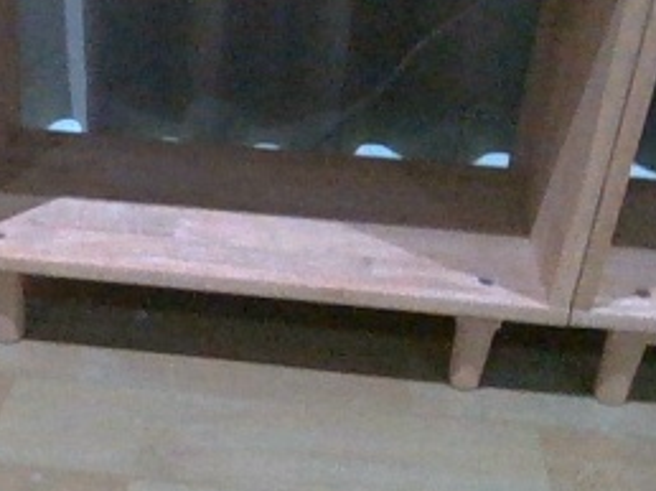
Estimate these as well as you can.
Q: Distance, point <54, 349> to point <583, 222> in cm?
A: 51.1 centimetres
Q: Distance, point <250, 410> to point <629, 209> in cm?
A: 41.1 centimetres
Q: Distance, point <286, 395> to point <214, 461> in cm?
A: 11.6 centimetres
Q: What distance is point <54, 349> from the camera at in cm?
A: 99.2 centimetres
